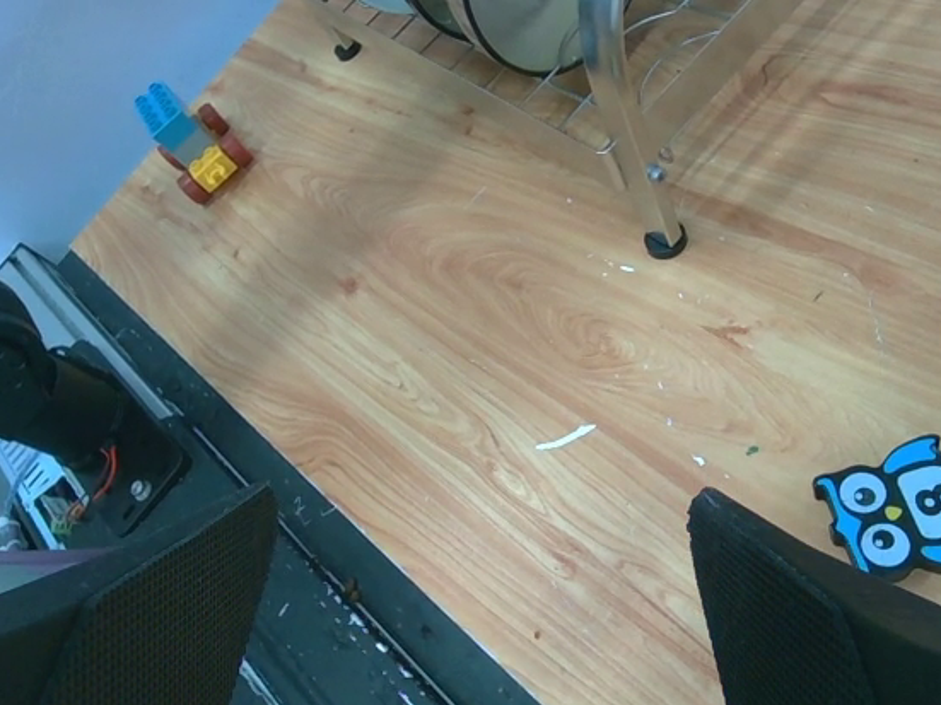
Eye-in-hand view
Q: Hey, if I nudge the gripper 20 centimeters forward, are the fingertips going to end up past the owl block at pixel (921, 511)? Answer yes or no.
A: Yes
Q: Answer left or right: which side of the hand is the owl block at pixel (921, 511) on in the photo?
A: right
